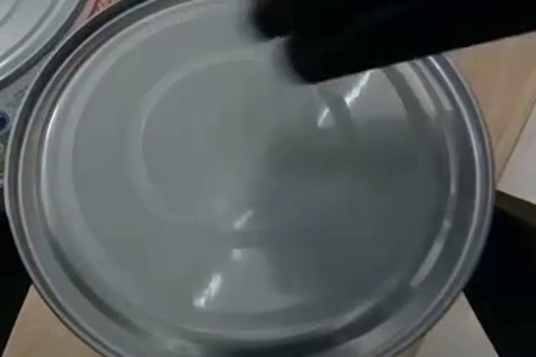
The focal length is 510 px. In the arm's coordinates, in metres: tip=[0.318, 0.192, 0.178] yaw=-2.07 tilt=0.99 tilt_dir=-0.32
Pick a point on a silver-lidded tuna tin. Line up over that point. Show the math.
Silver-lidded tuna tin: pixel (249, 211)
Going straight down, the gripper lands at: (243, 198)
Offset right in the image ≈ 0.004 m
Offset up in the image ≈ -0.014 m
Image right, in the arm's axes = (cos(yaw), sin(yaw)) = (cos(-2.07), sin(-2.07)) = (-0.479, -0.878)
Image up, in the arm's axes = (-sin(yaw), cos(yaw)) = (0.878, -0.479)
Move = offset right × image right + offset up × image up = 0.004 × (-0.479, -0.878) + (-0.014) × (0.878, -0.479) = (-0.014, 0.003) m
New position = tip + move = (0.318, 0.192) + (-0.014, 0.003) = (0.304, 0.195) m
Length of the move = √((-0.014)² + 0.003²) = 0.014 m
Lined up before moving (within 0.02 m)? 0.014 < 0.02, so yes
